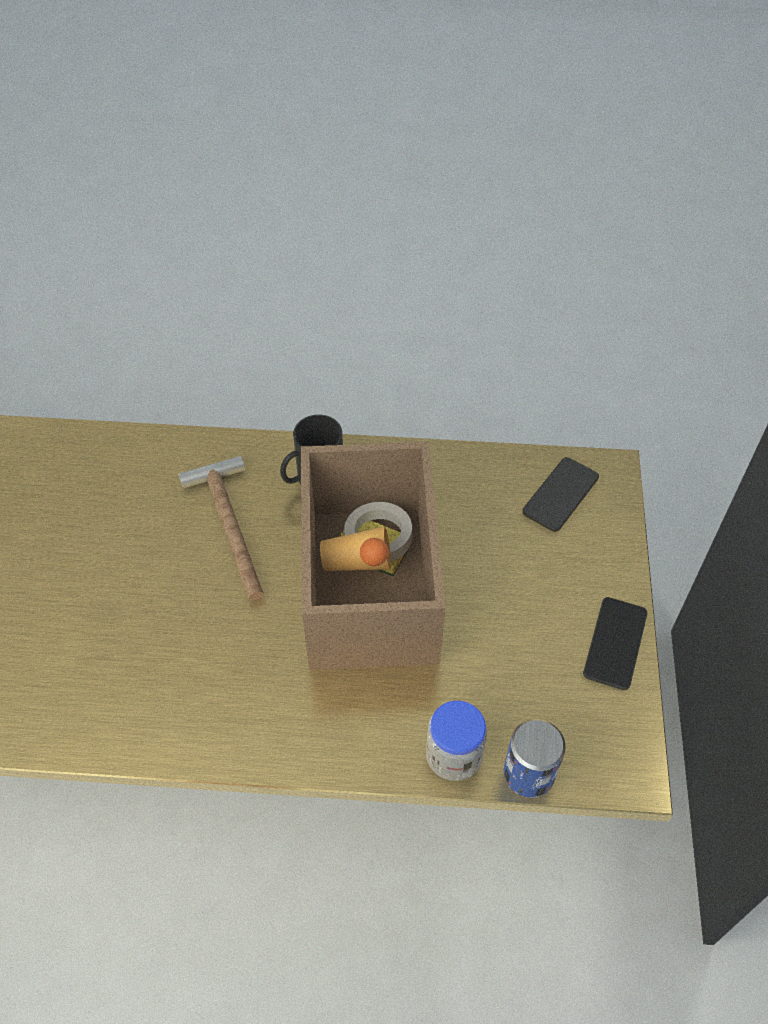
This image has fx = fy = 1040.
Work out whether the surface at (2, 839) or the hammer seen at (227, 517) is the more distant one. That would be the surface at (2, 839).
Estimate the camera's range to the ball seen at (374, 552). Estimated at 153 centimetres.
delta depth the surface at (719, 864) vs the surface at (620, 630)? Around 28 centimetres deeper.
